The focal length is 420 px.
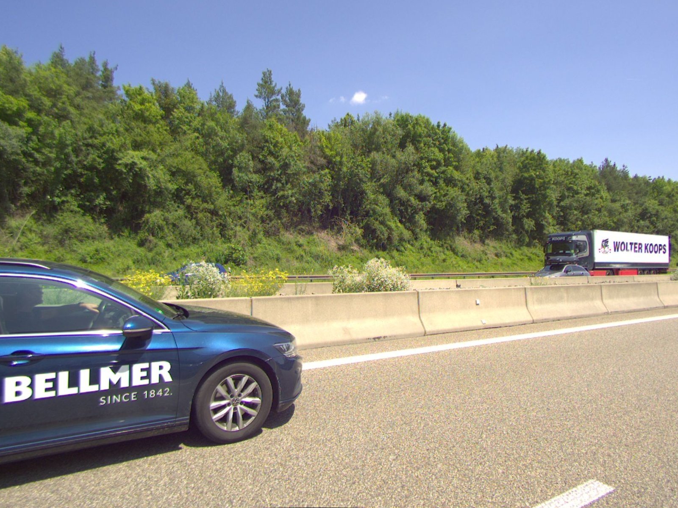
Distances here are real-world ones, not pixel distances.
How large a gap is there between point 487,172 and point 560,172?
18.5 metres

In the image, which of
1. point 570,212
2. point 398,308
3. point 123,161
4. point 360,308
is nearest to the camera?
point 360,308

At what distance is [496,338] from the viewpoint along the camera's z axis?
25.5ft

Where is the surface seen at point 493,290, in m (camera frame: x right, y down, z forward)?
(3.53, 0.80, 9.72)

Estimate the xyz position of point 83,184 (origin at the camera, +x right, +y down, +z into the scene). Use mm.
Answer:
(-20146, -5246, 31973)

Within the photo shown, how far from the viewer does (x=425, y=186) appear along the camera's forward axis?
4661 centimetres

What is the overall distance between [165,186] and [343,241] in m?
17.3

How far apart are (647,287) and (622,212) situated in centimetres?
6980

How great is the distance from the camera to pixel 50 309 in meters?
2.66

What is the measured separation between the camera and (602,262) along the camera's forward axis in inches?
1367

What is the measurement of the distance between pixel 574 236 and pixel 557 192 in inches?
1486

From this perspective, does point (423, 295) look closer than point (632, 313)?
Yes

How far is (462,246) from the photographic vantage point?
49157mm

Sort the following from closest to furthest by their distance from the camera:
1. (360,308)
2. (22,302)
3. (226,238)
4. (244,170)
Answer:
(22,302) < (360,308) < (226,238) < (244,170)

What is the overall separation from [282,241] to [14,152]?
20.3m

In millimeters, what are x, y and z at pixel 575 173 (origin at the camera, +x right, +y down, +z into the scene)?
(36995, -12184, 67634)

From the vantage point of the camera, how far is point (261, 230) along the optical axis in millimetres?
37803

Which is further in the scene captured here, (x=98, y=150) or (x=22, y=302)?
(x=98, y=150)

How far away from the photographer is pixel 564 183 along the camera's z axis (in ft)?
218

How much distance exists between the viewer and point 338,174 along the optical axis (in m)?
42.1

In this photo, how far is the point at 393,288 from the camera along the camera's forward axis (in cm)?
817

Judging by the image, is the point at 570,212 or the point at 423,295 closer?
the point at 423,295

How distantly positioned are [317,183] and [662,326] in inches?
1374
